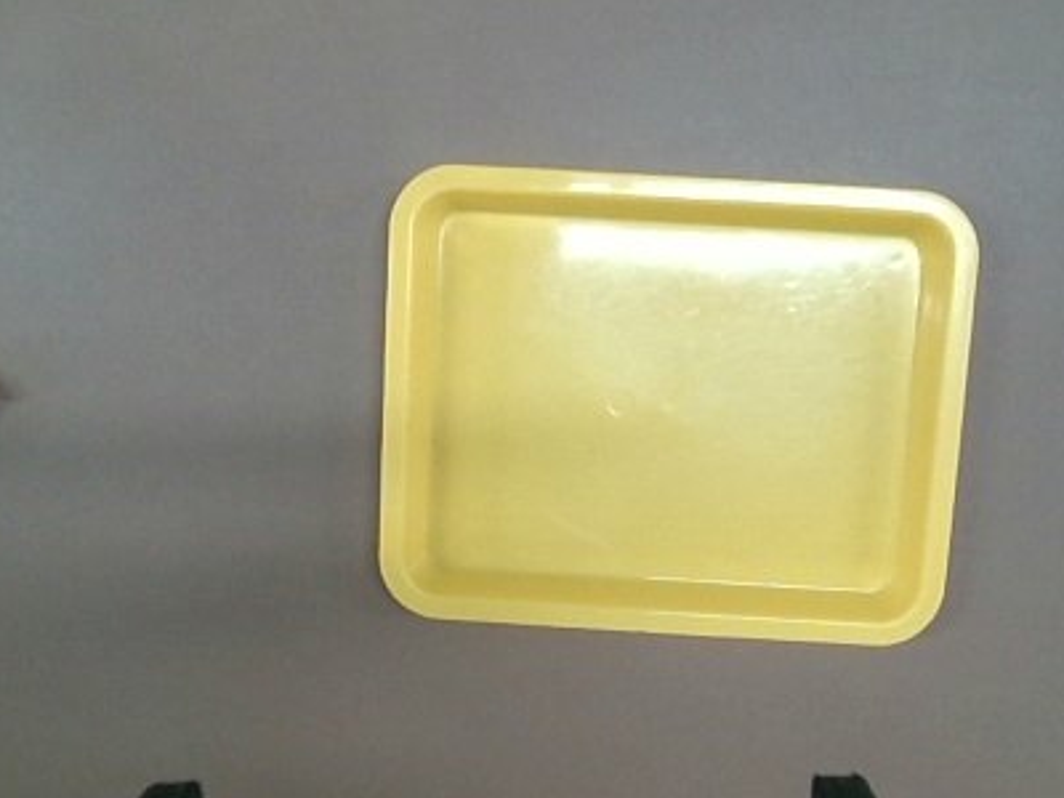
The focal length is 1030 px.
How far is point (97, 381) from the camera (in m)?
0.627
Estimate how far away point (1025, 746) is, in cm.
63.7
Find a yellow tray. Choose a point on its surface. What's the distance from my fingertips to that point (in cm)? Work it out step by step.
Where the fingertips would meet: at (510, 796), depth ≈ 16.4 cm
Yellow tray: at (674, 392), depth ≈ 61.8 cm
Ahead = object depth - fingertip depth = 61.8 - 16.4 = 45.4 cm
Right of the fingertips ≈ 6.8 cm
Down from the fingertips ≈ -7.8 cm
Straight-line distance = √(ahead² + right² + down²) = √(45.4² + 6.8² + (-7.8)²) = 46.6 cm
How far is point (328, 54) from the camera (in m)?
0.599
